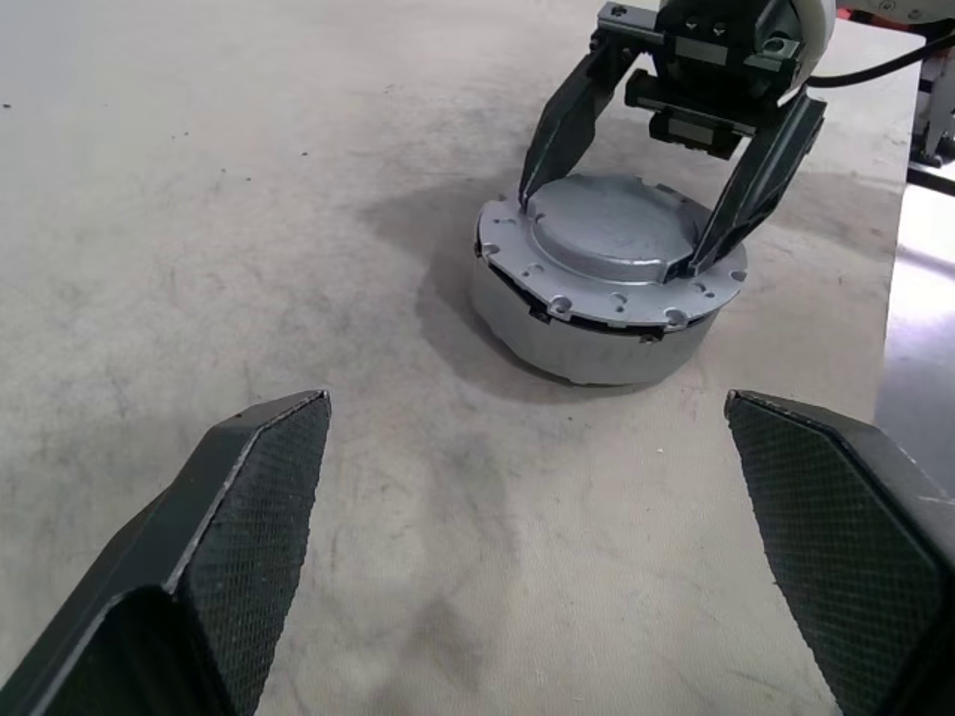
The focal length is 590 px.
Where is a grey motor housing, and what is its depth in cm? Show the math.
Location: (575, 287)
Opposite edges: (473, 276), (740, 284)
Apparent size = √((740 − 473)² + (284 − 276)²) = 267 px
Real size ≈ 9.1 cm
Distance from the camera = focal length × real size ÷ apparent size = 590 × 9.1 ÷ 267 = 20.1 cm
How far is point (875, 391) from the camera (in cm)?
21.7
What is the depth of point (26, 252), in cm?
22.4
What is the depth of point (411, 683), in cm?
14.0
